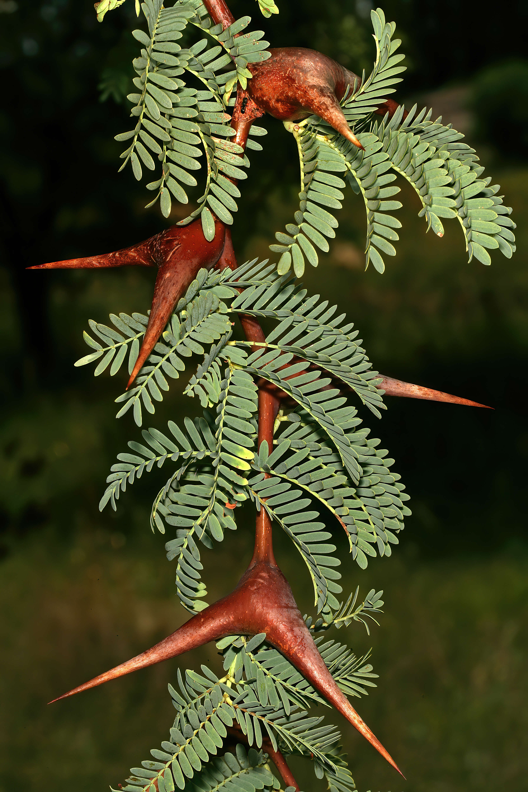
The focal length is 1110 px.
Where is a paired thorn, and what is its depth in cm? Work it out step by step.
Position in the image: (252, 619)
Edge pixels: (50, 702), (389, 755)
Apparent size = sqrt((389 - 50)^2 + (755 - 702)^2) = 343 px
Real size: about 7.3 cm
Depth = focal length * real size / apparent size = 1110 * 7.3 / 343 = 23.6 cm
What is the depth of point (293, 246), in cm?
23.0
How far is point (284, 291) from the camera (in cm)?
24.1
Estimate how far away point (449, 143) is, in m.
0.242
